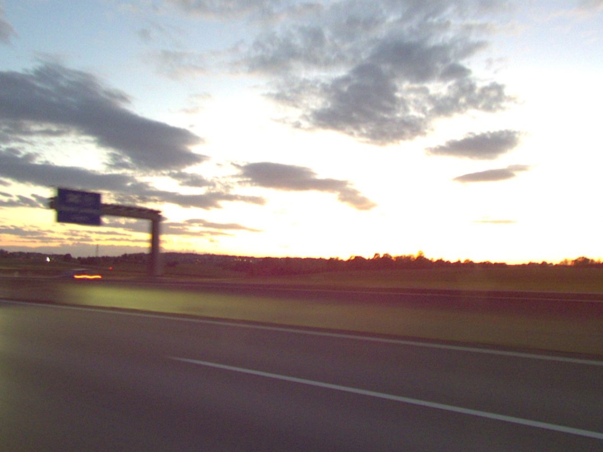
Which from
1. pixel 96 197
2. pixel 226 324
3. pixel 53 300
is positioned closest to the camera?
pixel 226 324

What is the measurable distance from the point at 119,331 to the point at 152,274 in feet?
135

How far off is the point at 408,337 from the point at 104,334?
20.2 ft

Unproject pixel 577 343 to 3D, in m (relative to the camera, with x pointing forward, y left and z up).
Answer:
(8.49, -4.32, -1.80)

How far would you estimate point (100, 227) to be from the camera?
151 feet

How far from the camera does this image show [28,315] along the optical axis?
15.3 m

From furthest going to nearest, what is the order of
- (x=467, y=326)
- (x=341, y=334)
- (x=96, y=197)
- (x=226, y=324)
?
(x=96, y=197), (x=226, y=324), (x=341, y=334), (x=467, y=326)

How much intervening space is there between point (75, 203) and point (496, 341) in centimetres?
4197

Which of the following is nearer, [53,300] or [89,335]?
[89,335]

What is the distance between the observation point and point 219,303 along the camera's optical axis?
13886mm

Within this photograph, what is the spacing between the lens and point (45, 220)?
141ft

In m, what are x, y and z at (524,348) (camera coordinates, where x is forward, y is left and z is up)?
(8.79, -3.63, -1.95)

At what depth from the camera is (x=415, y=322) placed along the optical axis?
1034cm

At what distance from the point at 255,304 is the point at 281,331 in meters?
2.02

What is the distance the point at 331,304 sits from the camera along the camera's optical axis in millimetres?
11640

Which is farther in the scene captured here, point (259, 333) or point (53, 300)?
point (53, 300)

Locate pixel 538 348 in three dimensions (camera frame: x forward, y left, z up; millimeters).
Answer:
(8767, -3850, -1947)

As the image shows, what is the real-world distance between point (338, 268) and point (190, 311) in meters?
4.35

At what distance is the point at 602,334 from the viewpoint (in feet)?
27.7

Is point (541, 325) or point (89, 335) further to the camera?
point (89, 335)

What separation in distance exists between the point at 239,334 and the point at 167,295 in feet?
17.2

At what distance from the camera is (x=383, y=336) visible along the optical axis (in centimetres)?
1034

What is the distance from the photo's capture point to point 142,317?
14.3m
